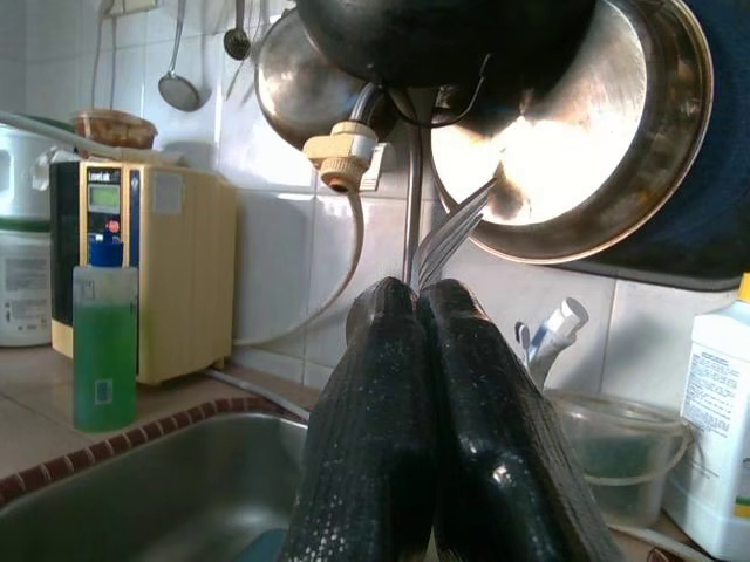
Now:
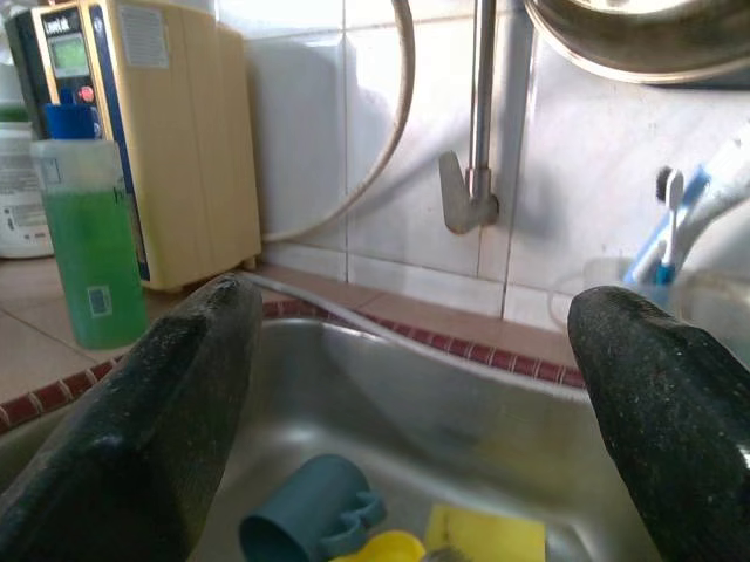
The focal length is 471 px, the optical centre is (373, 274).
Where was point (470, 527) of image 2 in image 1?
out of view
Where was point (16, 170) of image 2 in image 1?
[25, 270]
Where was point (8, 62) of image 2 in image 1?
[41, 188]
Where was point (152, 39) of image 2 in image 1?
[172, 193]
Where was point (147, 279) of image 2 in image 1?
[137, 374]
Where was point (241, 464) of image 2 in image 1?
[197, 542]
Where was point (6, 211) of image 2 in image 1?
[6, 304]
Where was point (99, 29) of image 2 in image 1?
[134, 185]
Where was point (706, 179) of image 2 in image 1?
[545, 330]
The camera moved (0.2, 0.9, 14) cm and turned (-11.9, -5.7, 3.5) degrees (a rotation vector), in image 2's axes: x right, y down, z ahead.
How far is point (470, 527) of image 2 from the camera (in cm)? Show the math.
Same point in image 1: out of view, so can't triangulate
Depth by eye ≈ 38.6 cm
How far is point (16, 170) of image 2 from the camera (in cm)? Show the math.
Same point in image 1: (25, 270)
Lens distortion: small
Corrected for the turn = (25, 270) rotated by (11.9, 5.7, -3.5) degrees = (85, 193)
Parallax in x = 85 - 16 = 69 px
Pixels from centre = 85 - 373 = -288 px
Depth = (focal length · move right - pixels from centre · move ahead) / parallax = (471 · 0.2 - (-288) · 14) / 69 = (94.2 - (-4032)) / 69 = 4126.2 / 69 = 59.8 cm
